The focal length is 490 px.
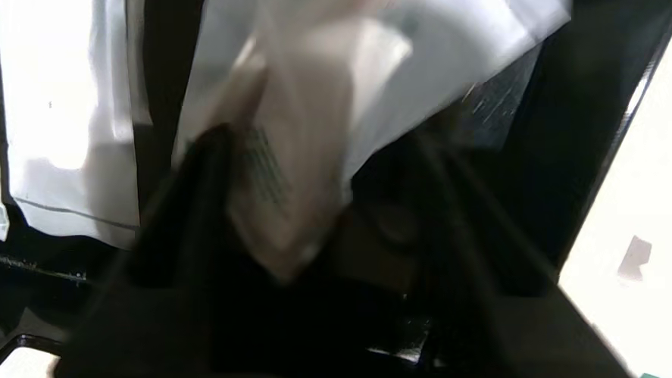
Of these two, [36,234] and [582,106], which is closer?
[582,106]

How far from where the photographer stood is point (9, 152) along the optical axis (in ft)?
0.407

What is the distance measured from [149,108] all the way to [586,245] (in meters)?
0.138

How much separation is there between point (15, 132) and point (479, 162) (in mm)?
119

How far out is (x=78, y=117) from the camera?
0.403 ft

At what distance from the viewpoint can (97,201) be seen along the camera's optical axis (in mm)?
132

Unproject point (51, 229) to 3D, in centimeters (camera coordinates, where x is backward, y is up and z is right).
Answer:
(-13.9, -1.2, -8.5)

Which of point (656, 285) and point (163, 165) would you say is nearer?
point (163, 165)

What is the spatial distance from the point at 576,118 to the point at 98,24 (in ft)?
0.380

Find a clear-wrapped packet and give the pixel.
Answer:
(356,62)

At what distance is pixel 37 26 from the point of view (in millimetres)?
114

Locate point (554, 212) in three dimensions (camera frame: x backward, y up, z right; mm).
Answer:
(-120, -5, 50)

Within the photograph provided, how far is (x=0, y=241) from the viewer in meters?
0.145

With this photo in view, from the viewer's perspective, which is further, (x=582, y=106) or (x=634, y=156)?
(x=634, y=156)

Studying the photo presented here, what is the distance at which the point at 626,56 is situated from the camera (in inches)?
4.21

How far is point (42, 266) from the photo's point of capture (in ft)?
0.487

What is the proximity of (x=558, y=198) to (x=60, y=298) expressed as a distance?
0.139 meters

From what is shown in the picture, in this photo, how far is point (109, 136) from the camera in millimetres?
125
